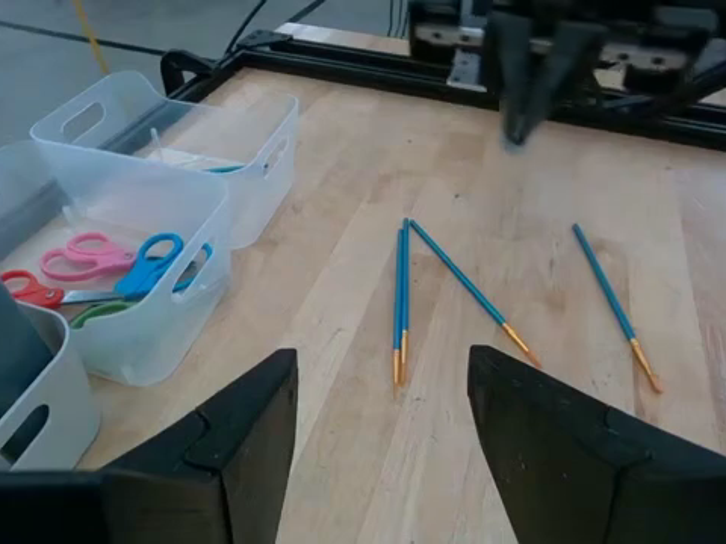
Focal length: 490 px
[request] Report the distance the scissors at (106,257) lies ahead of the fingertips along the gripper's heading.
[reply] The scissors at (106,257) is 10.8 in ahead.
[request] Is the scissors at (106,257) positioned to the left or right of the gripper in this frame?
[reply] Left, that's it.
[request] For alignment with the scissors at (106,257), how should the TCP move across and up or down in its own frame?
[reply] Go 7.6 in left and 2.5 in down.
